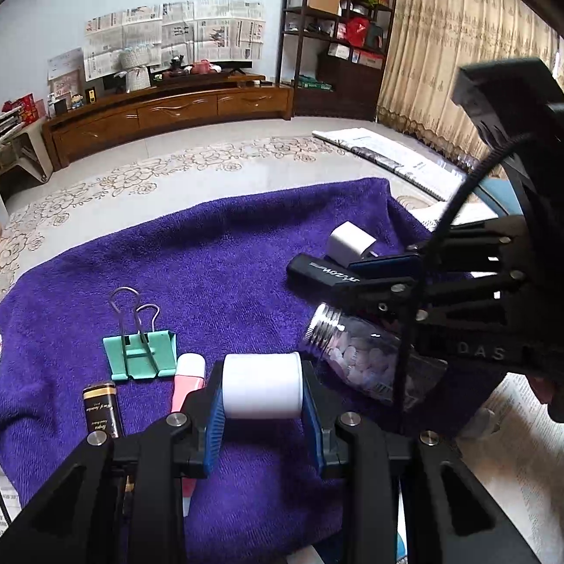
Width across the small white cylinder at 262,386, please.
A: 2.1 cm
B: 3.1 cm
B
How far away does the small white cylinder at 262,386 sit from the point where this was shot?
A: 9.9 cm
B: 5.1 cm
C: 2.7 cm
A
